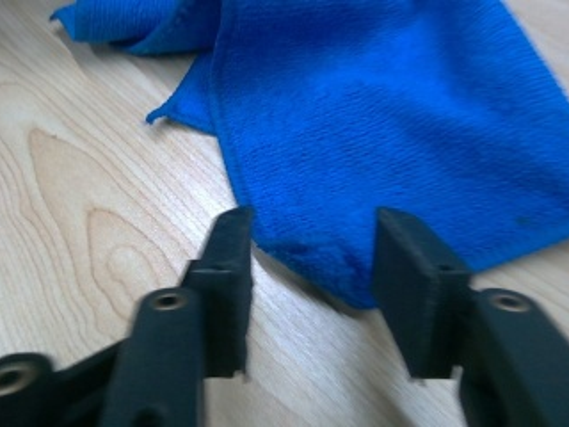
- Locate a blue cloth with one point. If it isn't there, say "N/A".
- (402,125)
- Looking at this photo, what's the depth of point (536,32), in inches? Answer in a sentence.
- The distance from the camera to point (536,32) is 7.7 inches.
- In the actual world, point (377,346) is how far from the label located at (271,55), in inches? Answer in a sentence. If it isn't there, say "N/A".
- N/A
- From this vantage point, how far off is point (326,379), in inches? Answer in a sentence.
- The z-distance from the camera to point (326,379) is 4.2 inches.
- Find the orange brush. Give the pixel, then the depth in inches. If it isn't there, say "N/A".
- N/A
